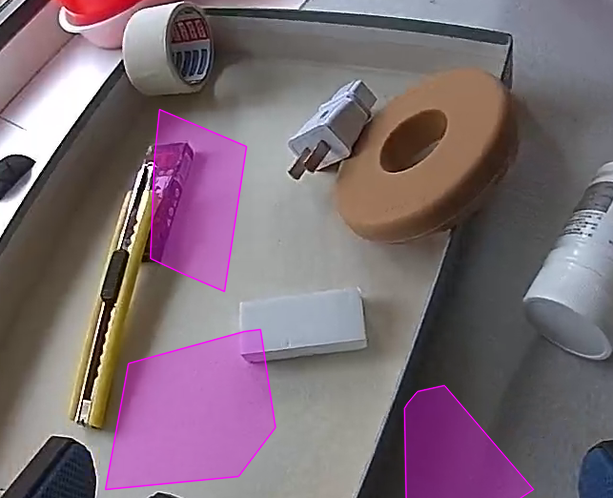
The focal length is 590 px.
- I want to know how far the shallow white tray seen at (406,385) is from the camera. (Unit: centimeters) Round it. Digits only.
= 20
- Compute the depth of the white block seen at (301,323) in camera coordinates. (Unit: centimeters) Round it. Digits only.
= 23
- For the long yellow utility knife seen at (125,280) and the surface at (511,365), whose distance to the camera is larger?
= long yellow utility knife seen at (125,280)
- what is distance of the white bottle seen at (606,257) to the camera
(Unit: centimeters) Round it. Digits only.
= 18
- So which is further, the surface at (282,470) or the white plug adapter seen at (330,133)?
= white plug adapter seen at (330,133)
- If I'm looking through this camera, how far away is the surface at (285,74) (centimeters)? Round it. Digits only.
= 32
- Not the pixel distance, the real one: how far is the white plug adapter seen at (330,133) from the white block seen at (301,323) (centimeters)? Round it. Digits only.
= 8
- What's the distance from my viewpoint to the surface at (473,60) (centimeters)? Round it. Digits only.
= 27
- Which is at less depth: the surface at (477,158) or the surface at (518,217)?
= surface at (477,158)
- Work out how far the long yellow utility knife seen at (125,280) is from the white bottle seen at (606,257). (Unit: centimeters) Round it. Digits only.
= 20
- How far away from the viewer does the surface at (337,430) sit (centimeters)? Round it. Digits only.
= 21
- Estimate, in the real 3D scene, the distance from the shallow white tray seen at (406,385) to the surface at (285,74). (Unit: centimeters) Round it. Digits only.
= 19
